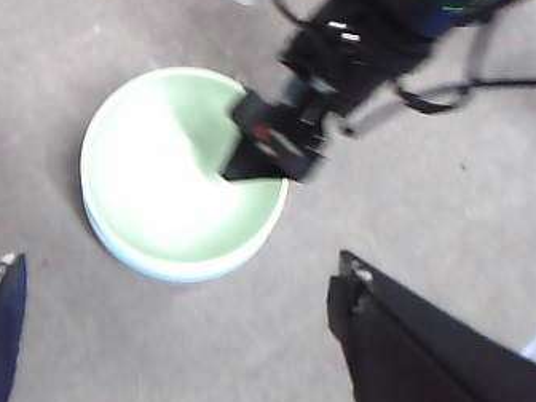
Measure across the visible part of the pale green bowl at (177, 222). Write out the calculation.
Actual size: about 15.3 cm
Opposite edges: (131, 80), (221, 274)
Size in pixels = sqrt((221 - 131)^2 + (274 - 80)^2) = 214 px
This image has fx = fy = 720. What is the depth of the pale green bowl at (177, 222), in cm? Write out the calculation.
Depth = focal length * actual size / size in pixels = 720 * 15.3 / 214 = 51.5 cm
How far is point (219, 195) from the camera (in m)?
0.537
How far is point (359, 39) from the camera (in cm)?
39.7
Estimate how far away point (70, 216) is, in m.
0.539
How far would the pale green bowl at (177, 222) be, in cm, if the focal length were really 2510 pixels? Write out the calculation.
Depth = focal length * actual size / size in pixels = 2510 * 15.3 / 214 = 179.5 cm
